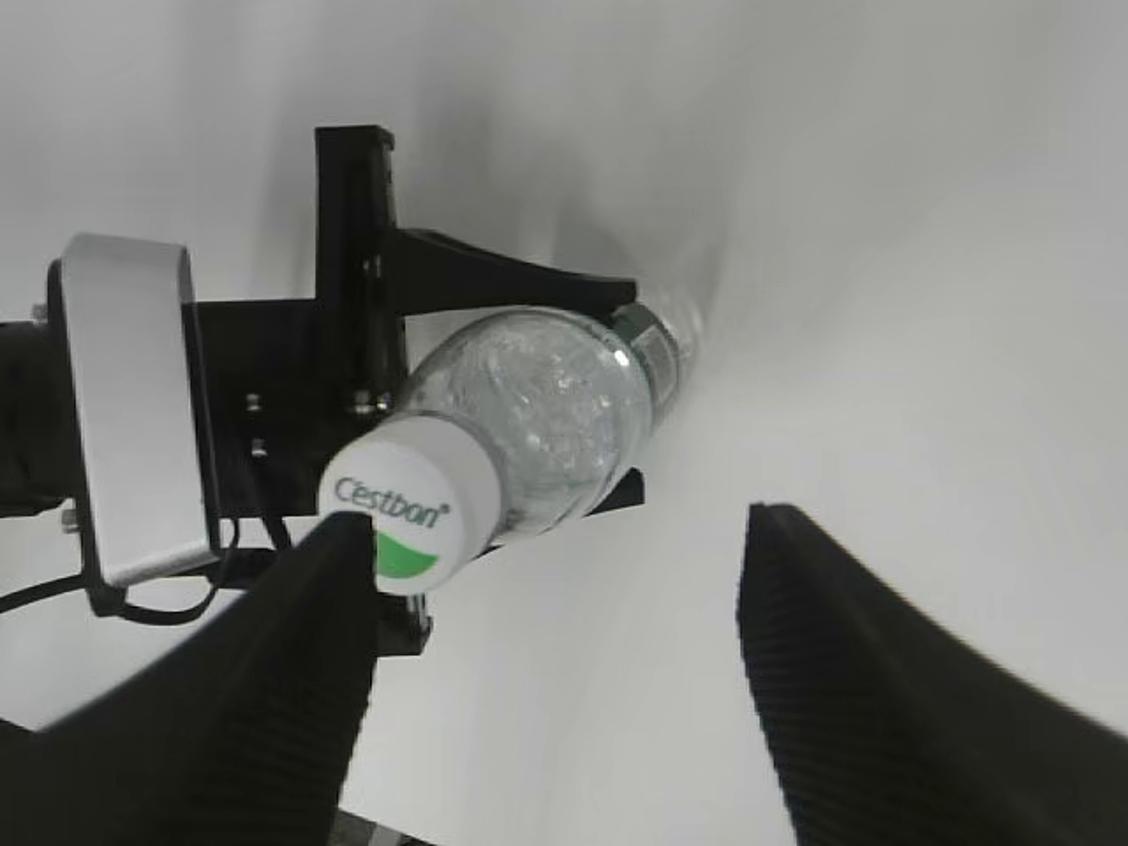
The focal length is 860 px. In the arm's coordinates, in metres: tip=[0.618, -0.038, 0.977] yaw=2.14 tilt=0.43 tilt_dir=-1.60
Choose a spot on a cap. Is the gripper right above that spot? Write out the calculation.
Cap: at (409, 497)
Spot straight below the gripper: (761, 350)
Offset right in the image ≈ -0.043 m
Offset up in the image ≈ -0.004 m
Image right, in the arm's axes = (cos(yaw), sin(yaw)) = (cos(2.14), sin(2.14)) = (-0.539, 0.842)
Image up, in the arm's axes = (-sin(yaw), cos(yaw)) = (-0.842, -0.539)
Move = offset right × image right + offset up × image up = -0.043 × (-0.539, 0.842) + (-0.004) × (-0.842, -0.539) = (0.027, -0.034) m
Goal = tip + move = (0.618, -0.038) + (0.027, -0.034) = (0.645, -0.072) m
Length of the move = √(0.027² + (-0.034)²) = 0.043 m
Lined up (within 0.02 m)? 0.043 ≥ 0.02, so no
